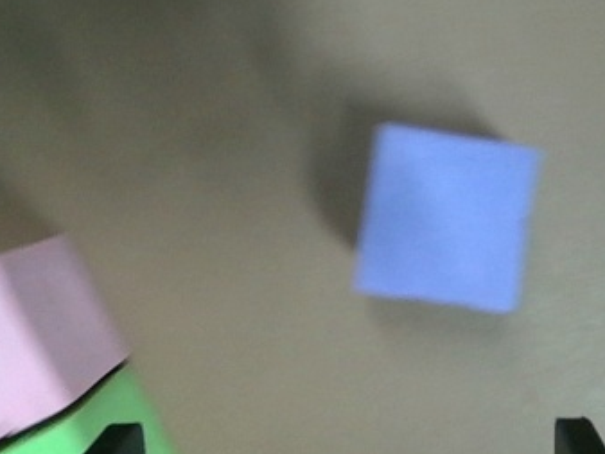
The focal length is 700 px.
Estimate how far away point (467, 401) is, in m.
0.317
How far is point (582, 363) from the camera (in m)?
0.318
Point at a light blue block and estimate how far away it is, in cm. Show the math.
Position in the image: (442, 239)
Opposite edges: (434, 302), (459, 135)
Span in pixels = sqrt((459 - 434)^2 + (302 - 135)^2) = 169 px
Actual span: about 6.2 cm
Depth = focal length * actual span / span in pixels = 700 * 6.2 / 169 = 25.7 cm
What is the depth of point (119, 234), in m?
0.308
